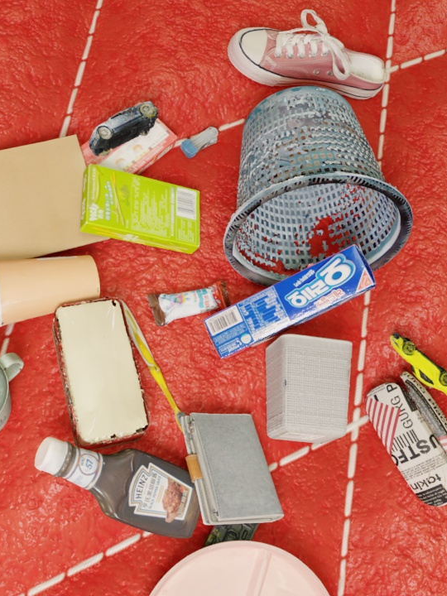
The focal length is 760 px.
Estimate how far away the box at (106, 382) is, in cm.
88.2
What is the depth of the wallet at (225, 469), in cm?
87.0
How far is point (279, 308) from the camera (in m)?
0.889
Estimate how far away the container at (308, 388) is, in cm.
91.8
